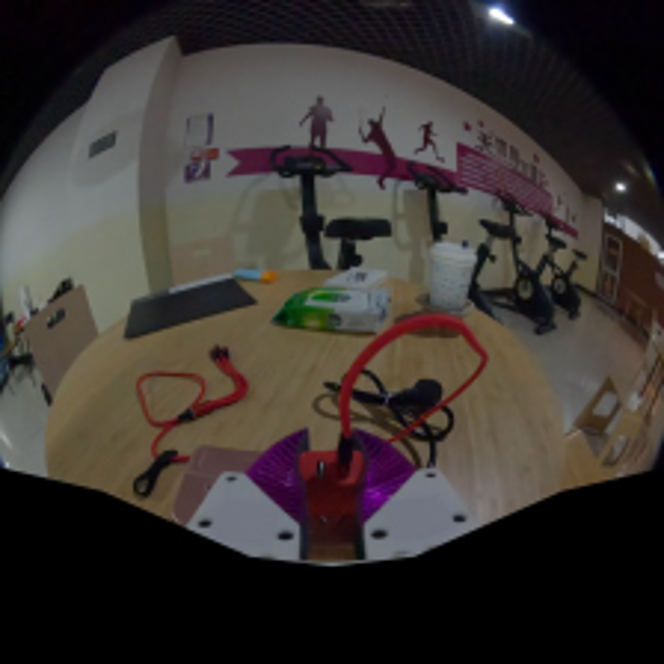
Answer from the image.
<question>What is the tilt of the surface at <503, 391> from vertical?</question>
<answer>90°</answer>
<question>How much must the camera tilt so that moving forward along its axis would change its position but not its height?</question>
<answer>28°</answer>
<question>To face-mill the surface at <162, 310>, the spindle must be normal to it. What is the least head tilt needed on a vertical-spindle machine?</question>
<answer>4°</answer>
